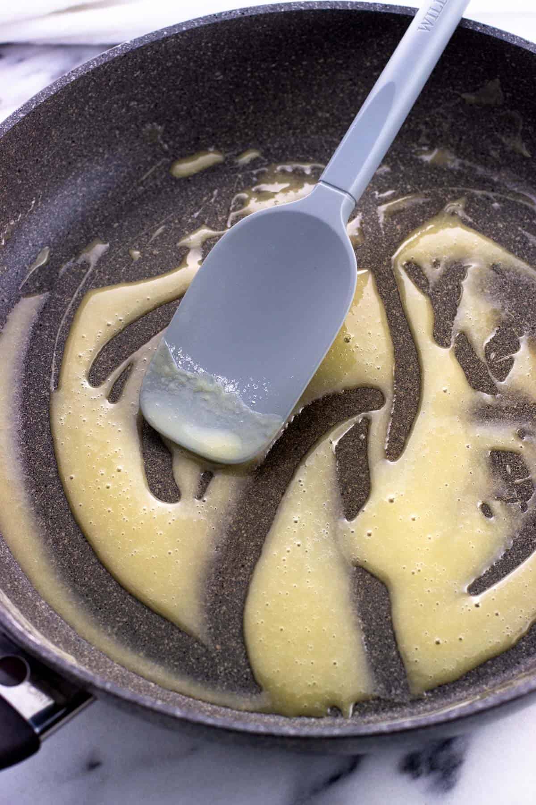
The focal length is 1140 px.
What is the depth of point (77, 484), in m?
0.36
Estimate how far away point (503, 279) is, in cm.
39.7
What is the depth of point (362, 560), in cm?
34.8
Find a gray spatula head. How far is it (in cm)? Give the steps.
Pixel: (253, 329)
Edges: (183, 445), (335, 189)
Apparent size = sqrt((335 - 183)^2 + (445 - 189)^2) = 298 px
Actual size ≈ 9.5 cm
Distance = focal length * actual size / apparent size = 1140 * 9.5 / 298 = 36.3 cm
